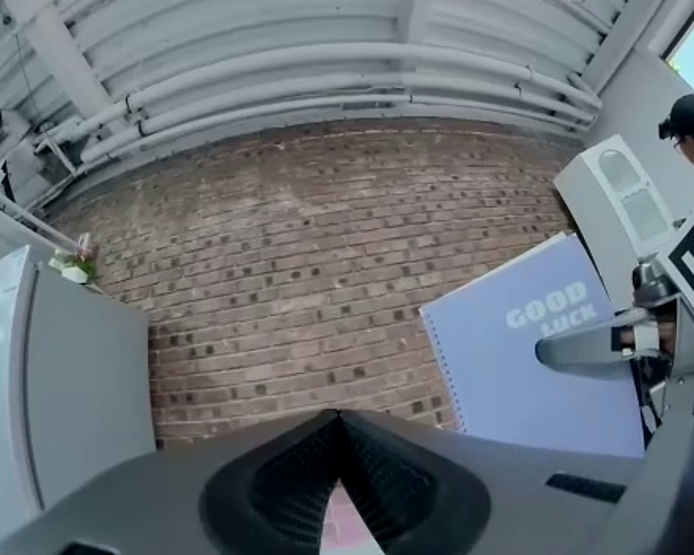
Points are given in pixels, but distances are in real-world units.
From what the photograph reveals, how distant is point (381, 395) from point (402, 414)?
4.15 inches

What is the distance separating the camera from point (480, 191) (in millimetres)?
1187

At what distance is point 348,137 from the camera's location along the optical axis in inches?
50.22

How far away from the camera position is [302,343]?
85.1cm

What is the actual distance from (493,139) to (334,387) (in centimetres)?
183.7

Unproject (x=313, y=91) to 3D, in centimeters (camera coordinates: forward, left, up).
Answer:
(111.4, 17.5, 101.3)

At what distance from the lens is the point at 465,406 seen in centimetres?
21.5

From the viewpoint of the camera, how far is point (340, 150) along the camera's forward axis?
48.39 inches

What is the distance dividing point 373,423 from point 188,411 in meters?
0.998

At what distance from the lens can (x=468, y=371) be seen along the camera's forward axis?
221 millimetres

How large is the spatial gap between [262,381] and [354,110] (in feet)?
5.232

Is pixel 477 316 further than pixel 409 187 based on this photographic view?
No

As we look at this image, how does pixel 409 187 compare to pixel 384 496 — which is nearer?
pixel 384 496

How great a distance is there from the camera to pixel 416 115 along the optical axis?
1413 millimetres

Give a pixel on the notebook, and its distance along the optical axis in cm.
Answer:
(535, 363), 18.0 cm

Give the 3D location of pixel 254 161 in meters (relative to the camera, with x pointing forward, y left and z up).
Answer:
(1.180, 0.499, 0.637)

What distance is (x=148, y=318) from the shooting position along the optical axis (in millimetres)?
846
